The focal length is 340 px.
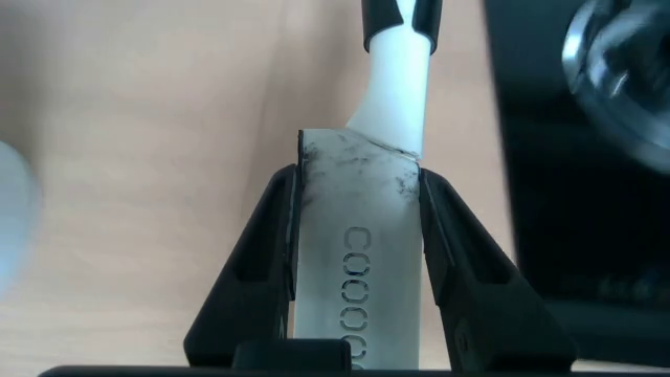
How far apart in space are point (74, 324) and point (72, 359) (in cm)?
2.1

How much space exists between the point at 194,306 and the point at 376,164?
181mm

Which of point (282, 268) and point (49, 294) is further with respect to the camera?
point (49, 294)

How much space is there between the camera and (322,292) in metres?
0.114

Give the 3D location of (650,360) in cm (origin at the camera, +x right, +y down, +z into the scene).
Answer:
(22.2, 12.2, 24.1)

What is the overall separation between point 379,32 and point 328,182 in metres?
0.059

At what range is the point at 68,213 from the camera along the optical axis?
25.0cm

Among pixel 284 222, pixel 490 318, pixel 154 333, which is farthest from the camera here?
pixel 154 333

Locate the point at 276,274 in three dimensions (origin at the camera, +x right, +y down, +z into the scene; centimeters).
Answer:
(-1.3, 2.1, 8.3)

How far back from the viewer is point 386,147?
119 mm

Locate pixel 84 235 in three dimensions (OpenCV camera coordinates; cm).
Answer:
(-17.7, 3.5, 24.6)

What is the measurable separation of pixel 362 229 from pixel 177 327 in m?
0.177

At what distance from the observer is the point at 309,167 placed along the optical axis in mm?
121

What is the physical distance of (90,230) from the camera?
24.7cm

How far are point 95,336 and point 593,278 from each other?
346mm

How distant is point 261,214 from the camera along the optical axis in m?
0.101

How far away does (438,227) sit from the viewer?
3.88 inches

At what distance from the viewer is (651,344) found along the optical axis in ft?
0.797

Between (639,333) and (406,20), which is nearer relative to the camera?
(406,20)

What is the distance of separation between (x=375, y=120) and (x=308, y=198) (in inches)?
1.40

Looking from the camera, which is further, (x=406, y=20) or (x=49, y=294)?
(x=49, y=294)

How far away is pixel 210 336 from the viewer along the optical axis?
0.069m

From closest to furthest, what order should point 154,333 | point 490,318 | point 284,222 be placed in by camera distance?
point 490,318
point 284,222
point 154,333
